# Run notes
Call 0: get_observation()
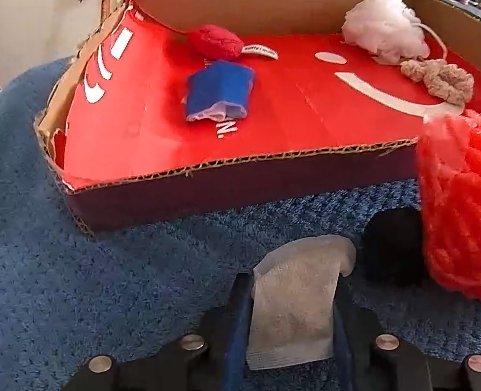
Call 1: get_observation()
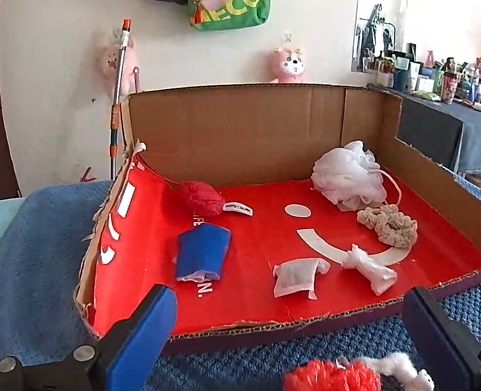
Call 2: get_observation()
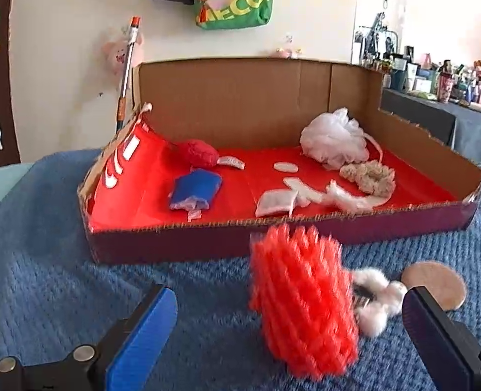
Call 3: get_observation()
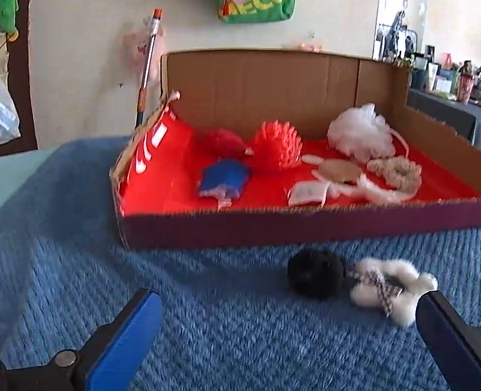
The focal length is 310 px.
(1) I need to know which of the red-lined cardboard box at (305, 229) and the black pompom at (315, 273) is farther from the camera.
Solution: red-lined cardboard box
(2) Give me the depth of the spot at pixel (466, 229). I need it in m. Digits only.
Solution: 0.244
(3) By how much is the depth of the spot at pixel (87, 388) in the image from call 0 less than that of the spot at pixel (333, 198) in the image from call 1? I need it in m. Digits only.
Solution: 0.286
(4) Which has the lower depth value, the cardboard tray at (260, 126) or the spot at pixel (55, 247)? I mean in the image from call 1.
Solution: spot at pixel (55, 247)
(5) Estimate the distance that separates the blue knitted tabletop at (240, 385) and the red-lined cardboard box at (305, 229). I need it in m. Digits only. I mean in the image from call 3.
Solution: 0.123
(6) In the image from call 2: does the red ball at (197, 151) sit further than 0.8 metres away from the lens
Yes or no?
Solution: No
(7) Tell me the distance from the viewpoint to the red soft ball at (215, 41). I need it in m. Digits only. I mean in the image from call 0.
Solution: 0.247
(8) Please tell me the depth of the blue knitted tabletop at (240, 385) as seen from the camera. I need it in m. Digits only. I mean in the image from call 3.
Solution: 0.133
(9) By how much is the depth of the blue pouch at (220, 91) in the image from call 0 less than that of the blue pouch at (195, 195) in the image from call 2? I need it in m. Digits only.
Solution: 0.092
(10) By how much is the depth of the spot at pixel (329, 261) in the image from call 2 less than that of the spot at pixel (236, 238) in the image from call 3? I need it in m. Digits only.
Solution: 0.082
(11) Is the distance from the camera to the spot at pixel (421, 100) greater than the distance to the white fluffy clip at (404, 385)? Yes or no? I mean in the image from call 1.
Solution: Yes
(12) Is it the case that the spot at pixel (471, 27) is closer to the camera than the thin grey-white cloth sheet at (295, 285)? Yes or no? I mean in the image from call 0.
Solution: No
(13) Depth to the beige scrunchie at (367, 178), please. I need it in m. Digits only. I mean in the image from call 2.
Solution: 0.329
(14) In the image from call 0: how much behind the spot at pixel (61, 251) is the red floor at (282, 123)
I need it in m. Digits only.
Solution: 0.059
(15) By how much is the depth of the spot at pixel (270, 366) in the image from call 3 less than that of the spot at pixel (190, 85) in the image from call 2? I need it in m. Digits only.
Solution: 0.262
